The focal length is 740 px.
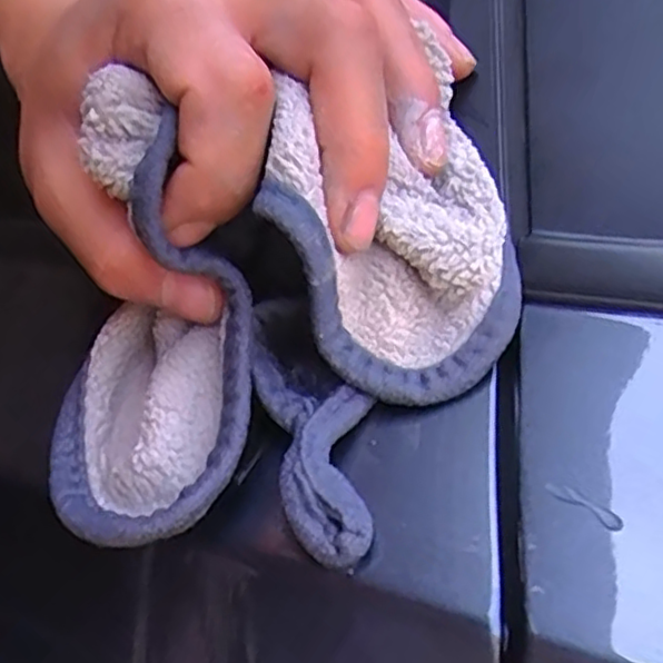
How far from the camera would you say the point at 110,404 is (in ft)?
0.702

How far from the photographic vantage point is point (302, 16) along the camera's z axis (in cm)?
18.3

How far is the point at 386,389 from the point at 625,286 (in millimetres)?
66

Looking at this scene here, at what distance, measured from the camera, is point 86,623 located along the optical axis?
0.463 metres

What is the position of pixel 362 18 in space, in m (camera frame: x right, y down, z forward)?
(0.008, -0.078, 0.183)

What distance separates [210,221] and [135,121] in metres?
0.032

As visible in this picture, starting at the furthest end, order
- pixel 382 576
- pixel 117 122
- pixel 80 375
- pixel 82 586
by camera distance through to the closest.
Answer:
pixel 82 586
pixel 80 375
pixel 117 122
pixel 382 576

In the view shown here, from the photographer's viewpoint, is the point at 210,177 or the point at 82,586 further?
the point at 82,586

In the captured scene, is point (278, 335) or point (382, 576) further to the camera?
point (278, 335)

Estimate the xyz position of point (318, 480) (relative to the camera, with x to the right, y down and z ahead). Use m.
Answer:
(-0.003, 0.034, 0.171)

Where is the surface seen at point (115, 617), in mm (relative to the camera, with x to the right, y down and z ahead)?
(-135, 179, 462)

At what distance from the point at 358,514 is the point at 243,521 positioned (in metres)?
0.035

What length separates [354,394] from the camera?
0.621ft

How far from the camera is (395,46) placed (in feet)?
0.642

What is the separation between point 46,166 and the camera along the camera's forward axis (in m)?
0.208

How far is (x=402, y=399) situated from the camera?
0.615 feet

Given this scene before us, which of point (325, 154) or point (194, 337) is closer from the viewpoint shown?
point (325, 154)

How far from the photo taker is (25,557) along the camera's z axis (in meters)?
0.478

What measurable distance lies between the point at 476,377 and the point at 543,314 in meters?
0.026

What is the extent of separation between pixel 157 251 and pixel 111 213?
23 mm

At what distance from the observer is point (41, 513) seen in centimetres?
48.3

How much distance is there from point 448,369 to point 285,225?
55 mm

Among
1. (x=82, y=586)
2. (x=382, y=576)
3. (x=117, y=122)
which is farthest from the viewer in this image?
(x=82, y=586)
